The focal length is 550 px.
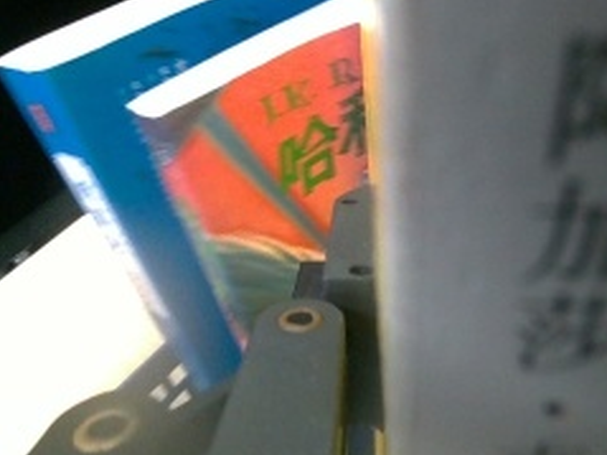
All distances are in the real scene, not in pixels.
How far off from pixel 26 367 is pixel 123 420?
1.324ft

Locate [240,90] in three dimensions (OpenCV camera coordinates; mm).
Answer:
(-17, -38, 155)

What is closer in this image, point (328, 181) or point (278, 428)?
point (278, 428)

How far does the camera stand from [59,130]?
7.82 inches

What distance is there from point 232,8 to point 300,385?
0.589ft

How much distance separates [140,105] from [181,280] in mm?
104

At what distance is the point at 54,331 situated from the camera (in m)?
0.44

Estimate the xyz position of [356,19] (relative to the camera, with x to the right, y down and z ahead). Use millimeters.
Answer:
(17, -64, 166)

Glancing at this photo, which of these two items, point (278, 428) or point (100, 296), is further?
point (100, 296)

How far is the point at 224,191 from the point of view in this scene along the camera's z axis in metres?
0.16

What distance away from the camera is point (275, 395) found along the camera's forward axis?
0.209 feet

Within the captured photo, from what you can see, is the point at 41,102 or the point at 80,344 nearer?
the point at 41,102

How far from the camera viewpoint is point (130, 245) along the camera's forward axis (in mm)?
221

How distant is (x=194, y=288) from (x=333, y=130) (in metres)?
0.10

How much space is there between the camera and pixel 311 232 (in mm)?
190

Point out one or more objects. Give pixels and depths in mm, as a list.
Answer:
- blue book (102, 151): 201 mm

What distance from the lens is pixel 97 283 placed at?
471 mm

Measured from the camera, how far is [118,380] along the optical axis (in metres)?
0.40
